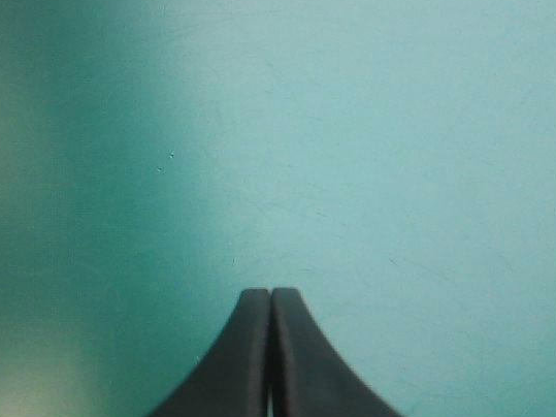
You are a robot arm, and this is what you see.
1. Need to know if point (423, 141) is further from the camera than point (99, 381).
Yes.
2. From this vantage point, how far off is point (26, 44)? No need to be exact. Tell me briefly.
16 inches.
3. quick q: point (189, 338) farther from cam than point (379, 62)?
No.
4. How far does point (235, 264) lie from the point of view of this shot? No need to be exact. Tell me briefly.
I'd estimate 14 inches.
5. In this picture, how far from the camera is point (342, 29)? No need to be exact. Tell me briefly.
Roughly 16 inches from the viewpoint.
